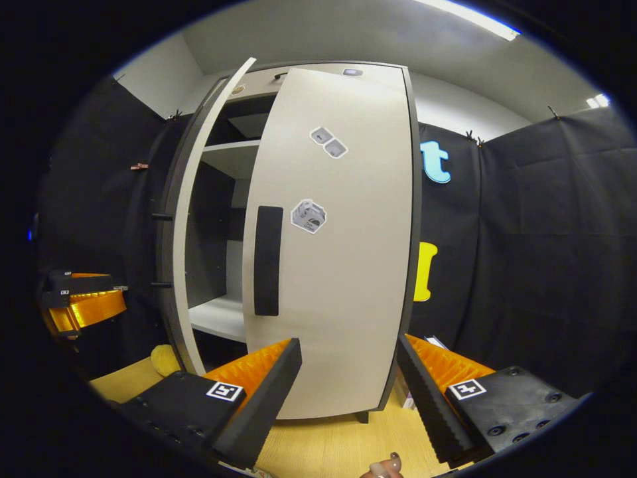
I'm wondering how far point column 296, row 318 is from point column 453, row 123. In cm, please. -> The distance is about 145.8 cm.
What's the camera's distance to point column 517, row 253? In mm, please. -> Roughly 634 mm.
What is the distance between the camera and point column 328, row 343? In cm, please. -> Roughly 29.1 cm from the viewpoint.
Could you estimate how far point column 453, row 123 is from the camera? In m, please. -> The camera is 0.953 m from point column 453, row 123.
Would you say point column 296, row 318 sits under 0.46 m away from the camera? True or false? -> True.
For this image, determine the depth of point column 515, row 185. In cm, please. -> I'd say 64.9 cm.
